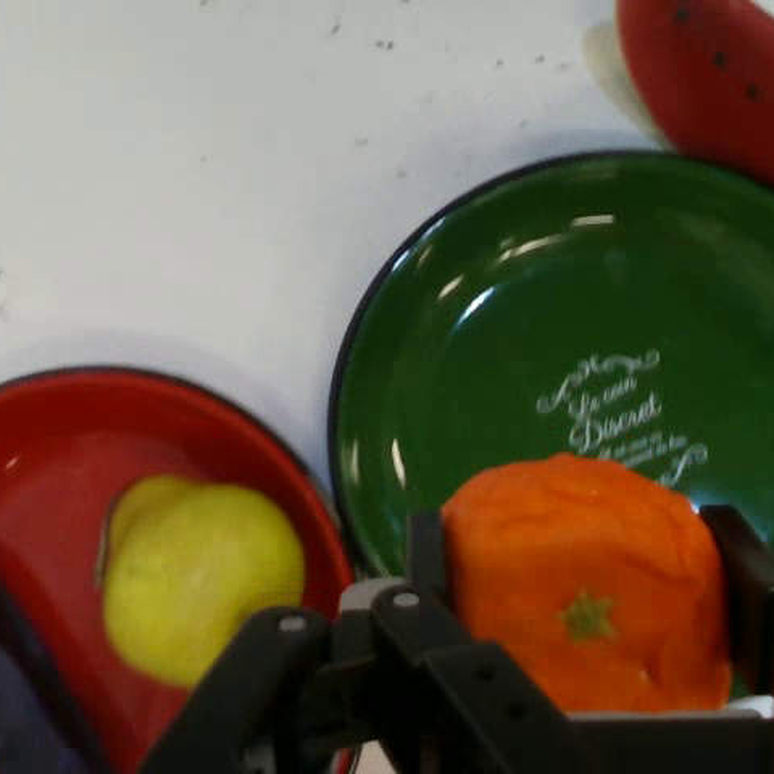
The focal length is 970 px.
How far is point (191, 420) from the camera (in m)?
0.413
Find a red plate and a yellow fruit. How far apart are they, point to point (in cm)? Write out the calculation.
Red plate: pixel (7, 482), depth ~ 44.3 cm
Yellow fruit: pixel (200, 573), depth ~ 35.7 cm
Offset across the image ~ 10.6 cm
Depth offset = 44.3 - 35.7 = 8.6 cm
Distance = sqrt(offset across the image**2 + depth offset**2) = sqrt(10.6**2 + 8.6**2) = 13.6 cm
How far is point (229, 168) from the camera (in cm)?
45.9
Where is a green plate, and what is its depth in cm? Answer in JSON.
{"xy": [523, 373], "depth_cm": 41.2}
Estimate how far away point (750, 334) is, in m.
0.397
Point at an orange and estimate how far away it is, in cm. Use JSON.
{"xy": [587, 581], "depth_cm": 15.6}
